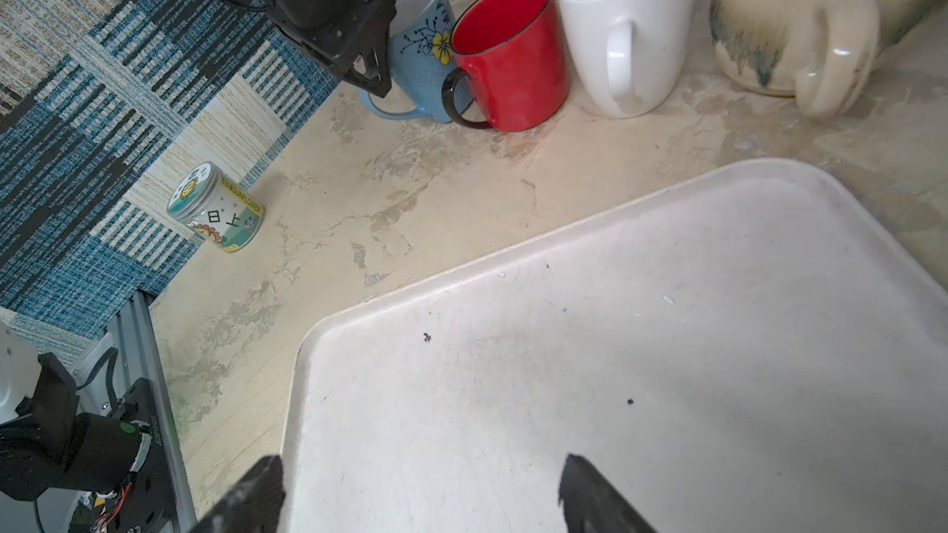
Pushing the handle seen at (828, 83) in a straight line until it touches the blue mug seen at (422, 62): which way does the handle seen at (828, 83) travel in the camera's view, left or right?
Left.
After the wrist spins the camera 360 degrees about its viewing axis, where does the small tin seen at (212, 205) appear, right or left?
Left.
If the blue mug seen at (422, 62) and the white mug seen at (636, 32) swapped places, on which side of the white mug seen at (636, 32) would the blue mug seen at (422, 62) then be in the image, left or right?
Right.
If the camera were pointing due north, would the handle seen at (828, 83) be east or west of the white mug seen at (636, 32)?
East.
